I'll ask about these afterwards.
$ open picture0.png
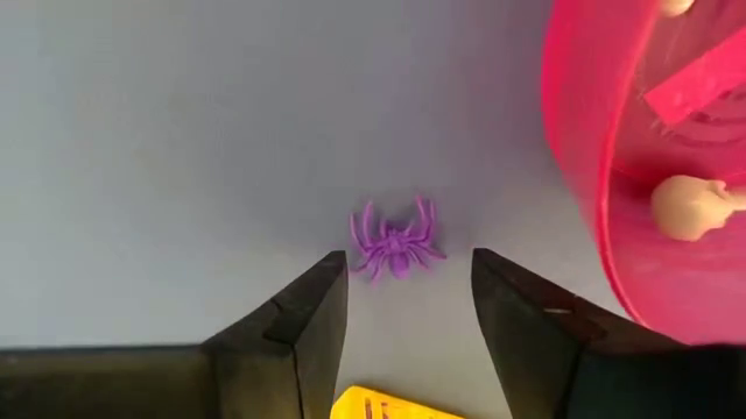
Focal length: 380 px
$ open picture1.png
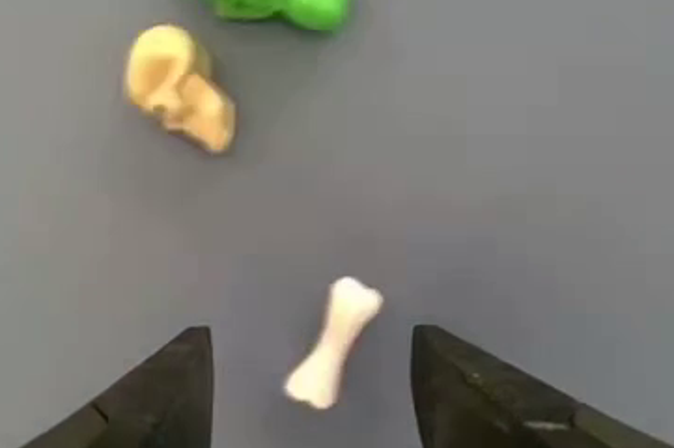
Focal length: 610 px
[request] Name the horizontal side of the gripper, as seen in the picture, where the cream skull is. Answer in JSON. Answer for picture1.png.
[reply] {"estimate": "left"}
